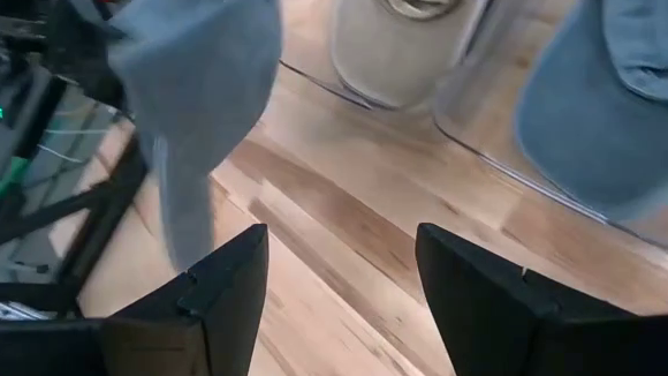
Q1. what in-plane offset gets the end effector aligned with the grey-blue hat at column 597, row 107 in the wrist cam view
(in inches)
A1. 7.7 in right, 0.2 in up

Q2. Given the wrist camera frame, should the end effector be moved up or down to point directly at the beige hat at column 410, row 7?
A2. up

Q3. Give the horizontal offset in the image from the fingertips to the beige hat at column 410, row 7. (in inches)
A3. 3.2 in right

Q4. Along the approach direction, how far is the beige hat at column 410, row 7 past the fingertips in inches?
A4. 11.7 in

